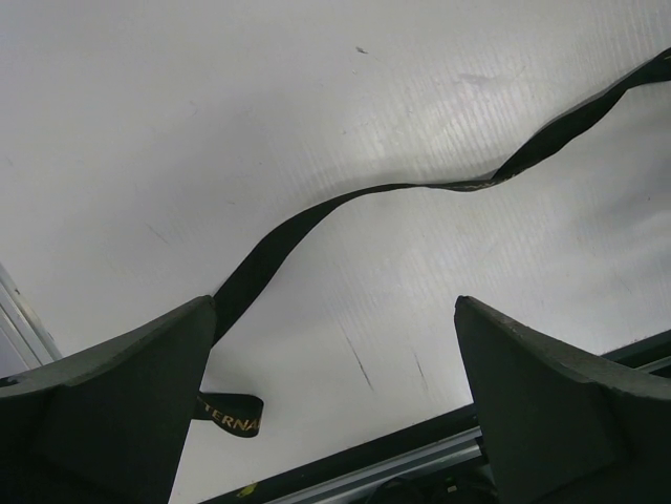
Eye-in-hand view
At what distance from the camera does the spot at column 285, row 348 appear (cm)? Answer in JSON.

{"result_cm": 30.6}

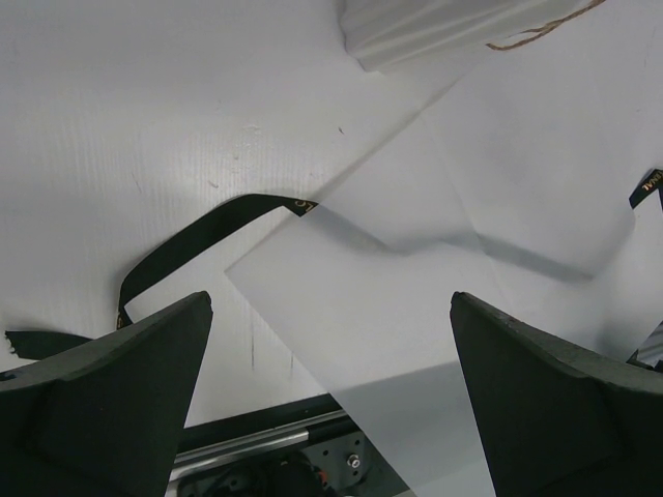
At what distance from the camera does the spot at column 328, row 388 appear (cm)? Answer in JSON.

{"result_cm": 42.8}

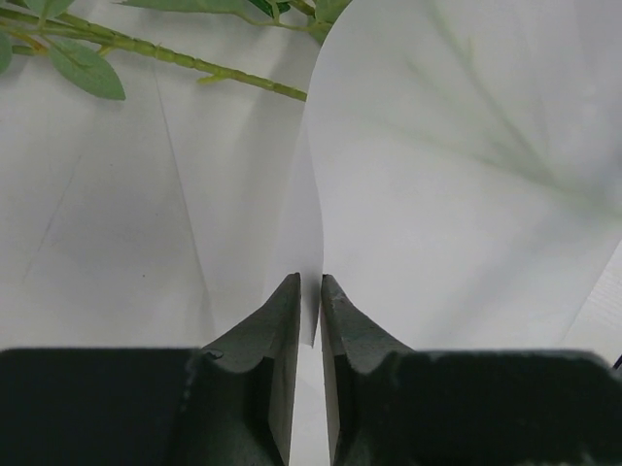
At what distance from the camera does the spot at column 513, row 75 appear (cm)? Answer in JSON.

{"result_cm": 23.5}

